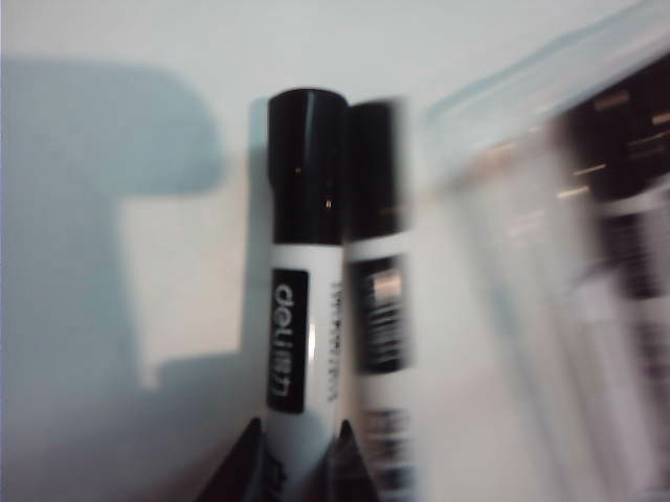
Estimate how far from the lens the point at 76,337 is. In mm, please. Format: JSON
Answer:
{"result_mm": 104}
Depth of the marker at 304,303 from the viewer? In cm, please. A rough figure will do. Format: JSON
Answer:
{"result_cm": 9}
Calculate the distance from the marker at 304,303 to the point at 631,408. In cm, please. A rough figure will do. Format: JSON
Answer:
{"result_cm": 12}
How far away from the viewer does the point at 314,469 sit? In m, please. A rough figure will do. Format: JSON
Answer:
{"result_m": 0.09}
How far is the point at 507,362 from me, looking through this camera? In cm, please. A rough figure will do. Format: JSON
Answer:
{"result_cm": 15}
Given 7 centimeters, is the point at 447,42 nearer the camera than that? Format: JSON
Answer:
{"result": false}
